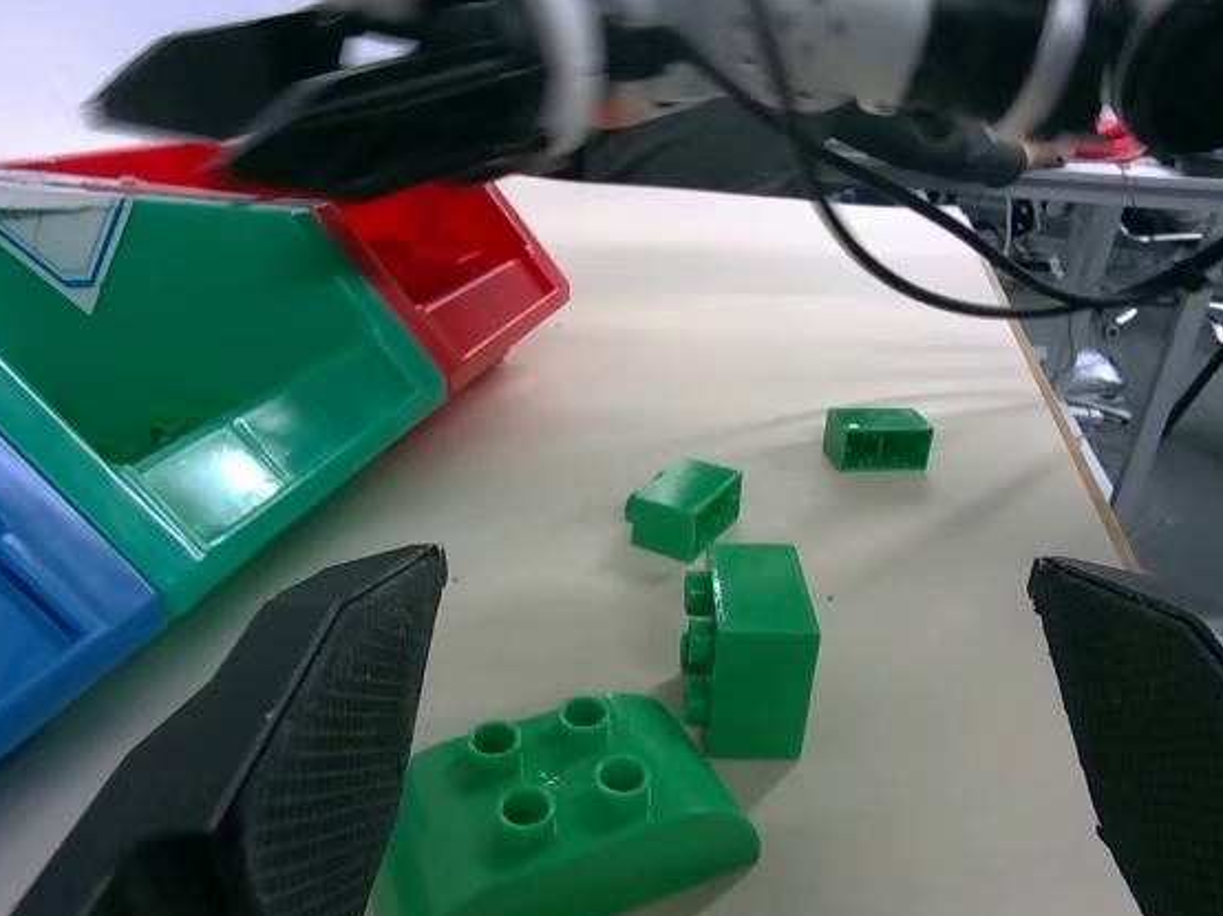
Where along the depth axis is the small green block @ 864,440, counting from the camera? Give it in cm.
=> 29.1 cm
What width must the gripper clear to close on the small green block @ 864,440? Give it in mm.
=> 20 mm
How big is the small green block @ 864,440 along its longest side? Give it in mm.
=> 36 mm
